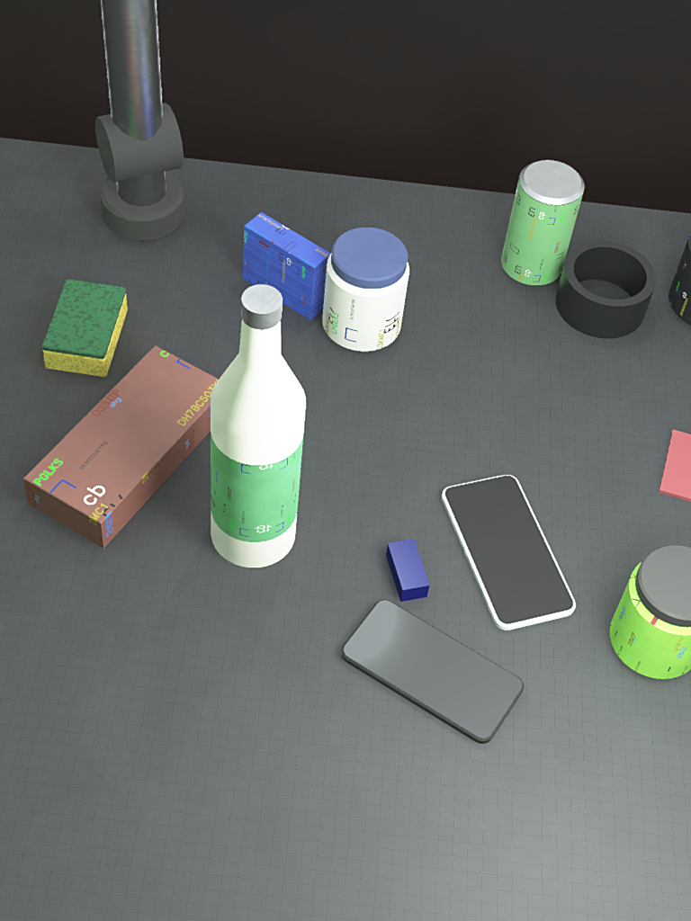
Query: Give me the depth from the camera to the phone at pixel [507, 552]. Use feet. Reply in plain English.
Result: Approximately 4.1 ft.
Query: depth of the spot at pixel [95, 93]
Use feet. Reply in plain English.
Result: Estimated at 5.8 ft.
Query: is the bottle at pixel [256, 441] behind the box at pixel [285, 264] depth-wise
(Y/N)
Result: N
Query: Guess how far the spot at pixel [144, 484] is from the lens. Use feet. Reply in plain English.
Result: 4.1 ft from the camera.
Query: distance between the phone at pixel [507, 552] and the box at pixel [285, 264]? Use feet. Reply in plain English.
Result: About 1.2 ft.
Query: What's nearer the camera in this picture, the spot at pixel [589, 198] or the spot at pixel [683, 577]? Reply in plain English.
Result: The spot at pixel [683, 577], by the look of it.
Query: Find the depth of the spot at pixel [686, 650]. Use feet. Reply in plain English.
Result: Roughly 3.8 ft.
